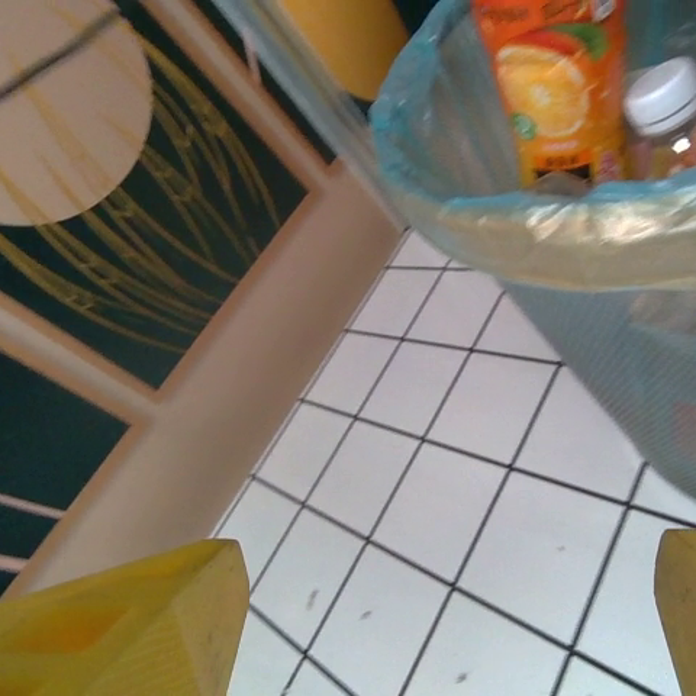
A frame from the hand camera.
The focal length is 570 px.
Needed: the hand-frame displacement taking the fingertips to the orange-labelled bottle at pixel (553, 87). right: 48mm, then up: 65mm, then forward: 204mm
